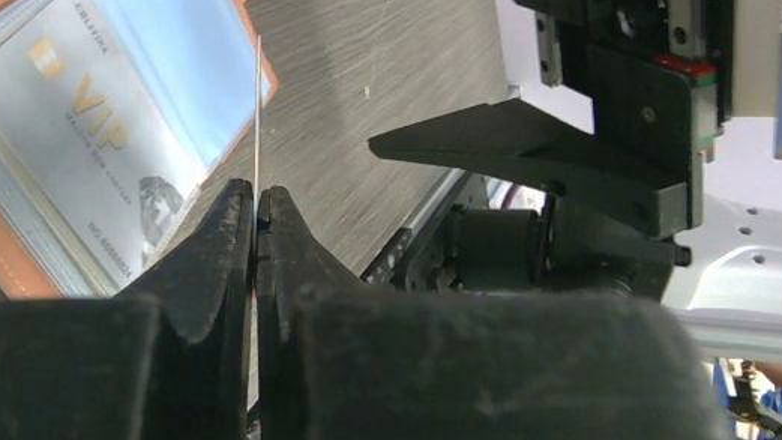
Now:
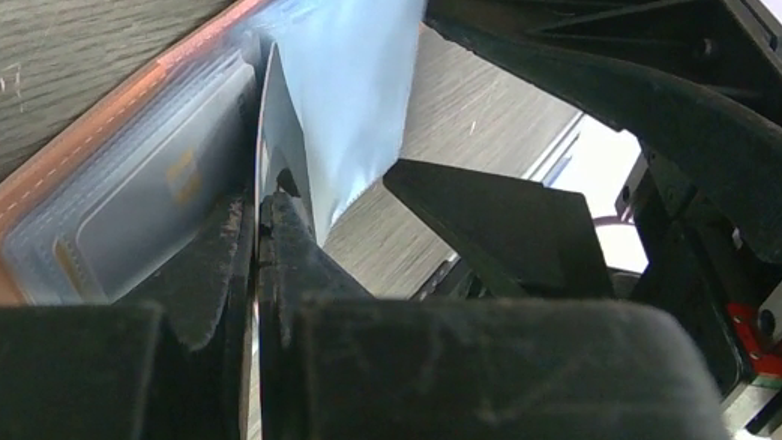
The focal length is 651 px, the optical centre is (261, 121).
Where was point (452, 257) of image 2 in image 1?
[412, 225]
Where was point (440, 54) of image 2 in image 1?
[291, 20]
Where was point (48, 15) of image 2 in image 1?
out of view
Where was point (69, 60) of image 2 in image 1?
out of view
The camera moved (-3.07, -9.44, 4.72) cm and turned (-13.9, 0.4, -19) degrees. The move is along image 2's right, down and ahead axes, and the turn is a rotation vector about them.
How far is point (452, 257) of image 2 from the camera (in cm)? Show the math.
Match in image 1: (412, 225)
Lens distortion: small
With the camera's turn undone = (412, 225) rotated by (13.9, -0.4, 19) degrees = (389, 111)
Parallax in y = 111 − 257 = -146 px
Pixels from centre = 111 − 121 = -10 px
Depth = (focal length × move down − pixels from centre × move ahead) ÷ parallax = (651 × (-9.44) − (-10) × 4.72) ÷ (-146) = (-6145.44 − (-47.2)) ÷ (-146) = -6098.24 ÷ (-146) = 41.8 cm
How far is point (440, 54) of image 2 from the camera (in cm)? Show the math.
Match in image 1: (291, 20)
Lens distortion: small
With the camera's turn undone = (291, 20) rotated by (13.9, -0.4, 19) degrees = (349, -132)
Parallax in y = -132 − 54 = -186 px
Pixels from centre = -132 − 121 = -253 px
Depth = (focal length × move down − pixels from centre × move ahead) ÷ parallax = (651 × (-9.44) − (-253) × 4.72) ÷ (-186) = (-6145.44 − (-1194.16)) ÷ (-186) = -4951.28 ÷ (-186) = 26.6 cm
